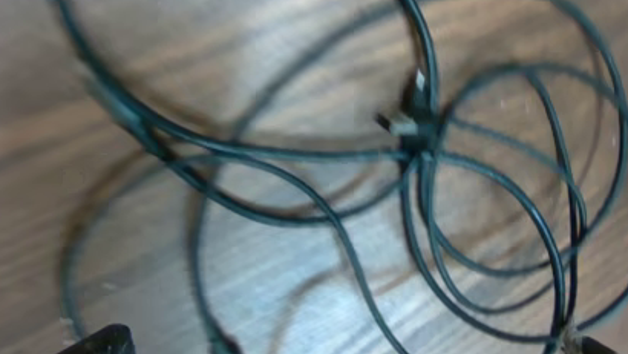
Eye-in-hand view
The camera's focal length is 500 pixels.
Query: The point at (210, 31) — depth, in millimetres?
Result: 201 millimetres, roughly.
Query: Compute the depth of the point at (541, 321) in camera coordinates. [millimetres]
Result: Looks like 290 millimetres.
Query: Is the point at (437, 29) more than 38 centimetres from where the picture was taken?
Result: No
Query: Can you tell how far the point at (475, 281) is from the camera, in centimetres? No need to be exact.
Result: Looks like 27 centimetres.
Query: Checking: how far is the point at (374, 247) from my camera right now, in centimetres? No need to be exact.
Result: I'd estimate 25 centimetres.
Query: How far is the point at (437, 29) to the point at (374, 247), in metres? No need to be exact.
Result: Best guess: 0.11 metres.
